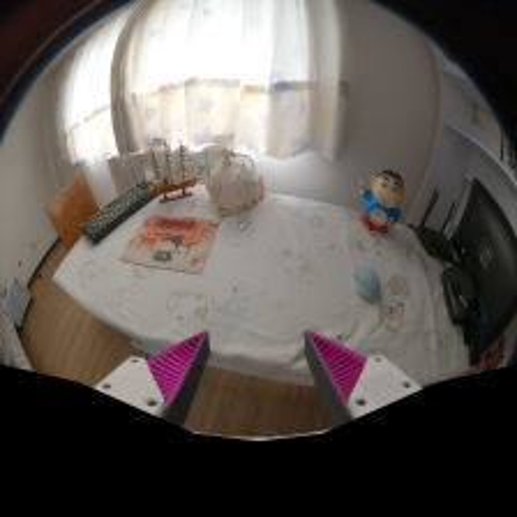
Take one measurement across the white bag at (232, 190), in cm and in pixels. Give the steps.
Physical size ≈ 16.5 cm
Endpoints: (211, 175), (253, 205)
Size in pixels = √((253 − 211)² + (205 − 175)²) = 52 px
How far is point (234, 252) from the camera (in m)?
0.513
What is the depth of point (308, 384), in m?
0.328
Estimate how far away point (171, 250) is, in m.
0.502
